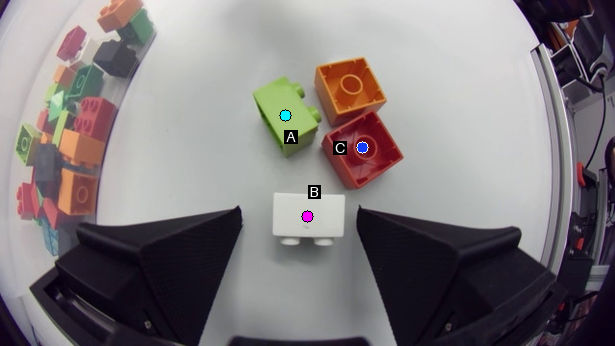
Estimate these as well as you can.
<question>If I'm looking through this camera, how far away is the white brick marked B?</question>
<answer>9.2 centimeters</answer>
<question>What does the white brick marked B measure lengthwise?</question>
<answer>3.1 centimeters</answer>
